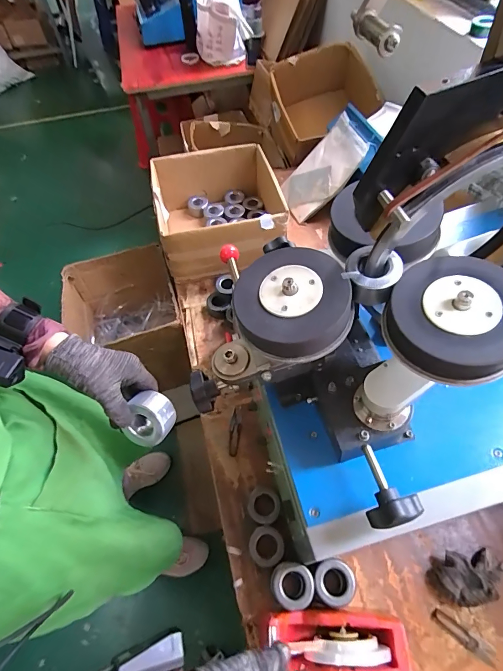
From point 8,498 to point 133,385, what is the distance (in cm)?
17.2

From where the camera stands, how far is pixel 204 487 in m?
1.260

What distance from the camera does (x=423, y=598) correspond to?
0.579 metres

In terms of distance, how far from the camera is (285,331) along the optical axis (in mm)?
384

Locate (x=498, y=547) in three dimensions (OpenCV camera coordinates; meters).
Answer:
(0.428, 0.367, 0.622)

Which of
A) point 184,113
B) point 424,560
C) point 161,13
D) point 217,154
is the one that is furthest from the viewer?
point 184,113

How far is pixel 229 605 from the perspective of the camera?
1041 millimetres

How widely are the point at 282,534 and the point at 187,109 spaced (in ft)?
7.848

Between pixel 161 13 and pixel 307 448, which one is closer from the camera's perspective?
pixel 307 448

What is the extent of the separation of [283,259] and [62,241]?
2281 mm

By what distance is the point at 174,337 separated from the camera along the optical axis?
36.48 inches

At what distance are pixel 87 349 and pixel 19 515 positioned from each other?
0.624 feet

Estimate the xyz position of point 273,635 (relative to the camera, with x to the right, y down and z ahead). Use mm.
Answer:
(30, 412, 492)

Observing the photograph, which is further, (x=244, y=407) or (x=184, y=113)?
(x=184, y=113)

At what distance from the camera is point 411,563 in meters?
0.614

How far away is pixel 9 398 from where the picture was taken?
16.89 inches

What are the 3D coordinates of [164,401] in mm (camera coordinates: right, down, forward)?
(-109, 83, 451)

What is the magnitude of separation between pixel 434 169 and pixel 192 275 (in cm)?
69.4

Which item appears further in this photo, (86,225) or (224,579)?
(86,225)

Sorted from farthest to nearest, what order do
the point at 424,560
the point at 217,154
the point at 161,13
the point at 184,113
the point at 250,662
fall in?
the point at 184,113
the point at 161,13
the point at 217,154
the point at 424,560
the point at 250,662

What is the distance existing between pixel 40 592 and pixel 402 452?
1.589 feet

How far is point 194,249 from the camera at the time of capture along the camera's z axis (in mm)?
854

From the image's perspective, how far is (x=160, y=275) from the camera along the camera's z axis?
3.657 feet
